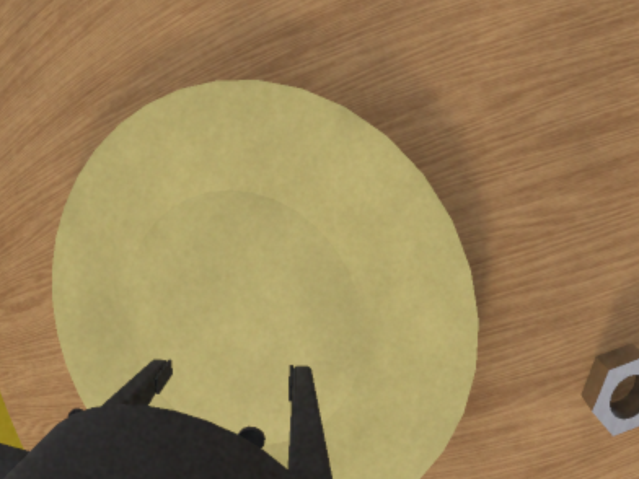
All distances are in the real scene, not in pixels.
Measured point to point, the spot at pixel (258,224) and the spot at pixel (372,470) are 146mm apart.
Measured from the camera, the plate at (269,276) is 219mm away.
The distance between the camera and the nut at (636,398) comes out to 165mm.
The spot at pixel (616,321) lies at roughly 175mm from the camera.
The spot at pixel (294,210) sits 213mm from the camera.
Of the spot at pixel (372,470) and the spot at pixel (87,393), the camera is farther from the spot at pixel (87,393).
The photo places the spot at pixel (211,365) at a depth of 234mm.
